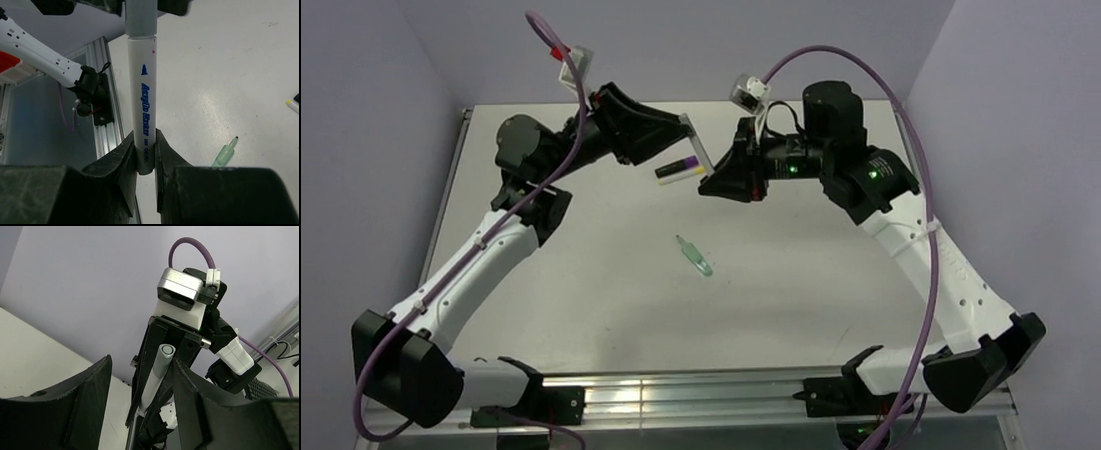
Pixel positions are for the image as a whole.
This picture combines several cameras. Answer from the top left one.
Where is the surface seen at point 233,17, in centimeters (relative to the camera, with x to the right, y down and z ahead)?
(26.2, -30.5, 59.2)

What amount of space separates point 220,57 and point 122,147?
534 millimetres

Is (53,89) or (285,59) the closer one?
(285,59)

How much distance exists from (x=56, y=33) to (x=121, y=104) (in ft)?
1.311

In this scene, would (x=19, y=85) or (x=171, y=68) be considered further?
(x=19, y=85)

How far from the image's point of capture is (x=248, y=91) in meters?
0.487

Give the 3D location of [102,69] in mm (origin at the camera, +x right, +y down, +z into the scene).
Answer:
(-192, -158, 691)

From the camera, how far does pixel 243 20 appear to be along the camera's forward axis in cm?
57.4

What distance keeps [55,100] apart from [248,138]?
68.3 centimetres

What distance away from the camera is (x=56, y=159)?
61.1cm

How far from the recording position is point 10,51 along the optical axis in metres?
0.390

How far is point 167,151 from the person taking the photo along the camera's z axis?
3.84 inches

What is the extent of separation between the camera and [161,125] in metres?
0.535

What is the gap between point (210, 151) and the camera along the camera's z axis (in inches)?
18.19

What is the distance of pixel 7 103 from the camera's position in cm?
81.9

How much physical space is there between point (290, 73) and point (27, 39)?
2.094ft

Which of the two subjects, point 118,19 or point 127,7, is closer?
point 127,7
